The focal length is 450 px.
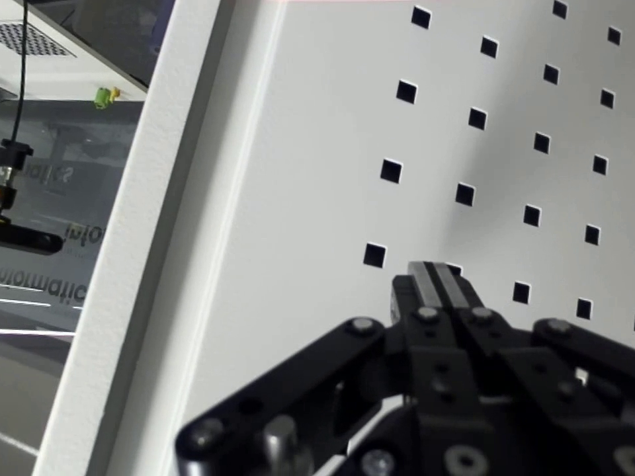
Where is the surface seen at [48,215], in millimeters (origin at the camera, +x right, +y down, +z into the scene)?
(-1414, -121, 2462)

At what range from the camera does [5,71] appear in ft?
6.987

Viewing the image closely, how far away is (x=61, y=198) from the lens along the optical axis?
8.013ft

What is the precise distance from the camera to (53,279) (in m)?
2.348

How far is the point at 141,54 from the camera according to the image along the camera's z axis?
2.144m

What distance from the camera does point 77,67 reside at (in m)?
1.868

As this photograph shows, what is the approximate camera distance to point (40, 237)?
27.26 inches

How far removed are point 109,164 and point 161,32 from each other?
70.5cm

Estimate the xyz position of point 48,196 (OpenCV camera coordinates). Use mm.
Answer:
(-1432, -221, 2492)

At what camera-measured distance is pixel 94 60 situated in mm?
1774

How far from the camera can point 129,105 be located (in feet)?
7.662

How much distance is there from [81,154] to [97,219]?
0.420 meters

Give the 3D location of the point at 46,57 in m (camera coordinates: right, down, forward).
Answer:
(-1.069, -0.717, 1.847)

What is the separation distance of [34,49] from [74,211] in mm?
842

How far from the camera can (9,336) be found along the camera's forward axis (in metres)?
2.416
